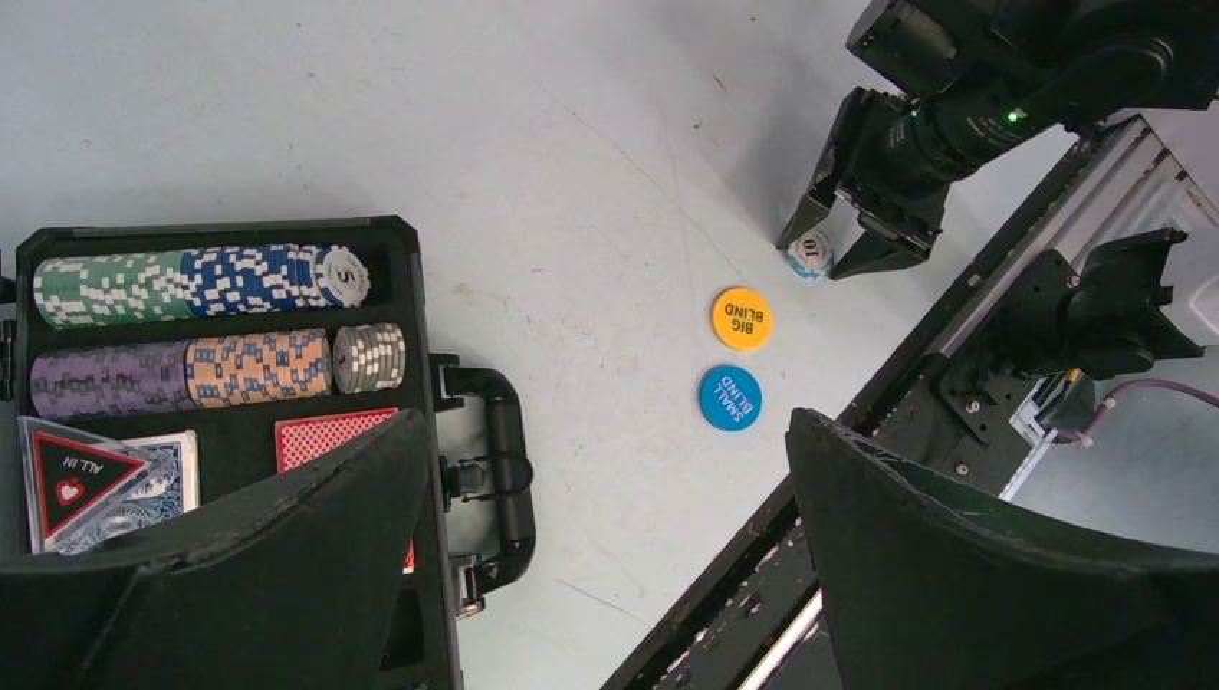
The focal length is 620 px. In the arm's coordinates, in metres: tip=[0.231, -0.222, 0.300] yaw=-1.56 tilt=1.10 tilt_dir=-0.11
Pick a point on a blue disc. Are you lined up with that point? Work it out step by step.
Blue disc: pixel (730, 397)
Going straight down, the gripper lands at: (513, 456)
Offset right in the picture ≈ 0.165 m
Offset up in the picture ≈ 0.046 m
Picture right, in the arm's axes = (cos(yaw), sin(yaw)) = (cos(-1.56), sin(-1.56)) = (0.011, -1.000)
Picture up, in the arm's axes = (-sin(yaw), cos(yaw)) = (1.000, 0.011)
Move = offset right × picture right + offset up × picture up = 0.165 × (0.011, -1.000) + 0.046 × (1.000, 0.011) = (0.048, -0.164) m
Goal = tip + move = (0.231, -0.222) + (0.048, -0.164) = (0.279, -0.386) m
Distance to move = √(0.048² + (-0.164)²) = 0.171 m
Lined up (within 0.02 m)? 0.171 ≥ 0.02, so no
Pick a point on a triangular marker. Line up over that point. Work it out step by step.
Triangular marker: pixel (79, 467)
Going straight down, the gripper lands at: (513, 456)
Offset right in the picture ≈ -0.219 m
Offset up in the picture ≈ -0.009 m
Picture right, in the arm's axes = (cos(yaw), sin(yaw)) = (cos(-1.56), sin(-1.56)) = (0.011, -1.000)
Picture up, in the arm's axes = (-sin(yaw), cos(yaw)) = (1.000, 0.011)
Move = offset right × picture right + offset up × picture up = -0.219 × (0.011, -1.000) + (-0.009) × (1.000, 0.011) = (-0.011, 0.219) m
Goal = tip + move = (0.231, -0.222) + (-0.011, 0.219) = (0.220, -0.003) m
Distance to move = √((-0.011)² + 0.219²) = 0.219 m
Lined up already (within 0.02 m)? 0.219 ≥ 0.02, so no
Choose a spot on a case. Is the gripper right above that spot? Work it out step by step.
Case: pixel (414, 308)
Going straight down, the gripper lands at: (513, 456)
Offset right in the picture ≈ -0.065 m
Offset up in the picture ≈ 0.088 m
Picture right, in the arm's axes = (cos(yaw), sin(yaw)) = (cos(-1.56), sin(-1.56)) = (0.011, -1.000)
Picture up, in the arm's axes = (-sin(yaw), cos(yaw)) = (1.000, 0.011)
Move = offset right × picture right + offset up × picture up = -0.065 × (0.011, -1.000) + 0.088 × (1.000, 0.011) = (0.087, 0.066) m
Goal = tip + move = (0.231, -0.222) + (0.087, 0.066) = (0.318, -0.156) m
Distance to move = √(0.087² + 0.066²) = 0.109 m
Lined up (within 0.02 m)? 0.109 ≥ 0.02, so no
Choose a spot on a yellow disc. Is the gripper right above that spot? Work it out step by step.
Yellow disc: pixel (742, 318)
Going straight down, the gripper lands at: (513, 456)
Offset right in the picture ≈ 0.176 m
Offset up in the picture ≈ 0.108 m
Picture right, in the arm's axes = (cos(yaw), sin(yaw)) = (cos(-1.56), sin(-1.56)) = (0.011, -1.000)
Picture up, in the arm's axes = (-sin(yaw), cos(yaw)) = (1.000, 0.011)
Move = offset right × picture right + offset up × picture up = 0.176 × (0.011, -1.000) + 0.108 × (1.000, 0.011) = (0.110, -0.175) m
Goal = tip + move = (0.231, -0.222) + (0.110, -0.175) = (0.341, -0.397) m
Distance to move = √(0.110² + (-0.175)²) = 0.207 m
Lined up (within 0.02 m)? 0.207 ≥ 0.02, so no
